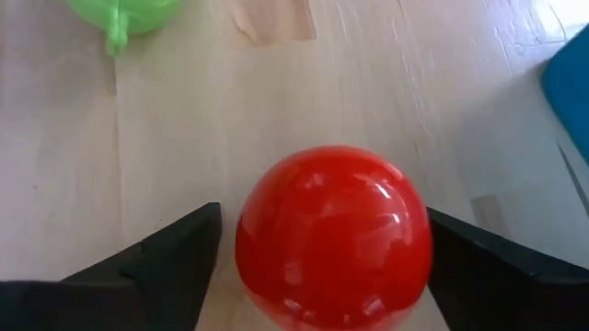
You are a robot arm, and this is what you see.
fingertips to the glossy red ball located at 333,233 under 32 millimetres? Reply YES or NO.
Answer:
NO
